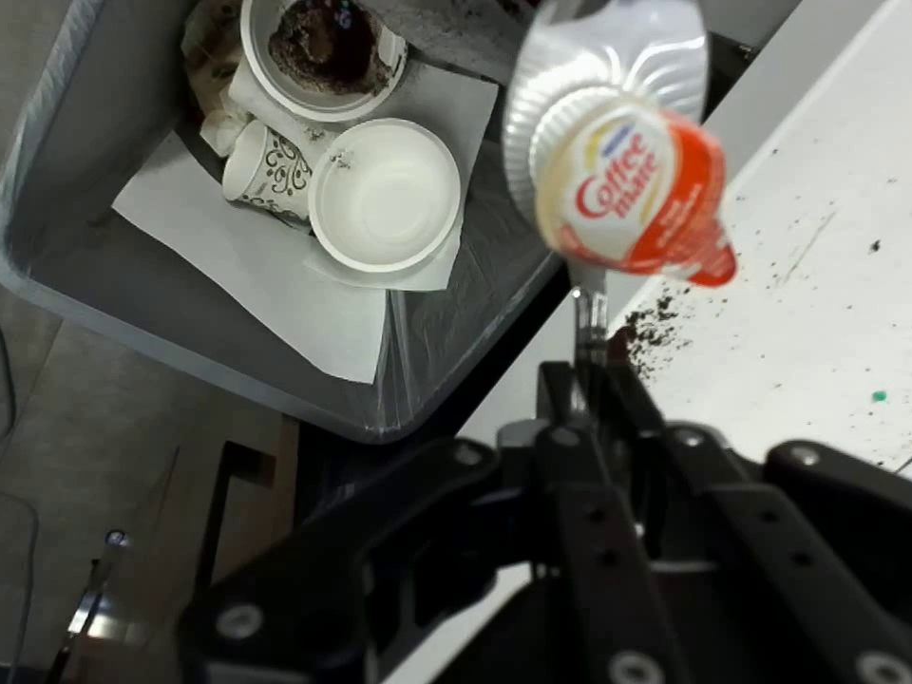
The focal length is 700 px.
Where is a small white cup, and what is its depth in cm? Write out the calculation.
Pixel: (265, 181)
Opposite edges: (230, 156), (310, 179)
Apparent span = √((310 − 230)² + (179 − 156)²) = 83 px
Real span ≈ 8.6 cm
Depth = focal length × real span / apparent span = 700 × 8.6 / 83 = 72.5 cm
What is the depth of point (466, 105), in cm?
69.8
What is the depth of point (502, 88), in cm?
68.1
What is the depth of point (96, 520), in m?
1.361
